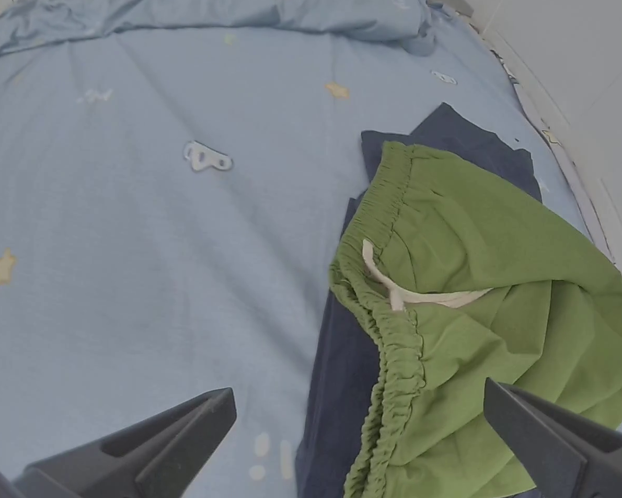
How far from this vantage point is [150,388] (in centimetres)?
16.2

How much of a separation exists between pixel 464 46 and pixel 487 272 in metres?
0.648

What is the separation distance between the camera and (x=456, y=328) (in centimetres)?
13.8

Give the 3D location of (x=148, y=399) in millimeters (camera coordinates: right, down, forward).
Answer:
(-114, 101, 159)

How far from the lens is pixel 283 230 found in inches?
8.96

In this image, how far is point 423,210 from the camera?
0.196m

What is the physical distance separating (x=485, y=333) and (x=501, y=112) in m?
0.435

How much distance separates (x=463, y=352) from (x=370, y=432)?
0.069 meters

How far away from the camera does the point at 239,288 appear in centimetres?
20.2

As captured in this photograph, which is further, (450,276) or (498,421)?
(450,276)

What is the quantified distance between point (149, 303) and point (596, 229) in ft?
1.843

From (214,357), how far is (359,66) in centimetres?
42.6

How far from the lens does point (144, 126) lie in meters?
0.267

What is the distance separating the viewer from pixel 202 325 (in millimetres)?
186

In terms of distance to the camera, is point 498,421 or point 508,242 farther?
point 508,242

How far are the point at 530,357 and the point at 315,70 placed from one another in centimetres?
41.2

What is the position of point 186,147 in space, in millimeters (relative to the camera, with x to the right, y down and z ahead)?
(-127, -102, 258)

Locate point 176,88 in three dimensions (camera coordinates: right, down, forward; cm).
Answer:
(-17.6, -20.1, 30.2)

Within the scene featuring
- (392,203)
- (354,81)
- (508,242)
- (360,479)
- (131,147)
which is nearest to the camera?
(360,479)

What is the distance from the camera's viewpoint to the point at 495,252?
0.529 ft

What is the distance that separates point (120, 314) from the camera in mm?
182

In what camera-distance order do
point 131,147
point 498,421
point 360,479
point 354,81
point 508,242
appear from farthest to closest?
point 354,81
point 131,147
point 508,242
point 360,479
point 498,421

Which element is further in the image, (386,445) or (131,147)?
(131,147)
